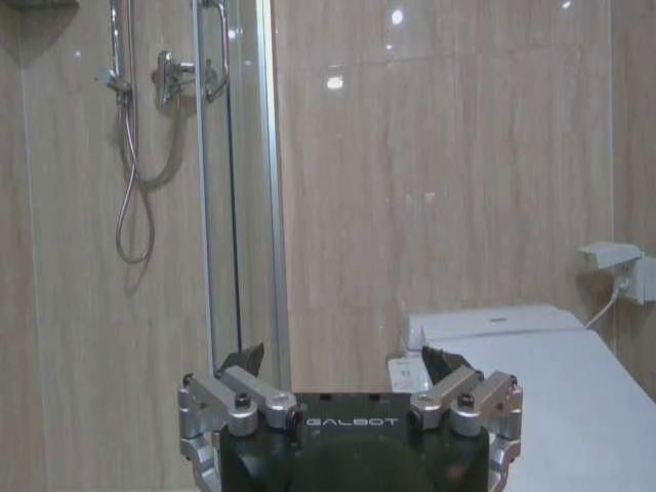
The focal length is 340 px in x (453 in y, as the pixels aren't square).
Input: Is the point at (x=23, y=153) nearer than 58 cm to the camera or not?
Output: nope
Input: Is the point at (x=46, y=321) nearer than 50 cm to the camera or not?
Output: nope
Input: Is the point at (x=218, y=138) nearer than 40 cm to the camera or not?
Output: nope
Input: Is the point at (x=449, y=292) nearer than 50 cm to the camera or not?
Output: nope
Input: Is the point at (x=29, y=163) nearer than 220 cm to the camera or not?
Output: yep
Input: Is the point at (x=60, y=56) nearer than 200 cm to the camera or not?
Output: yep
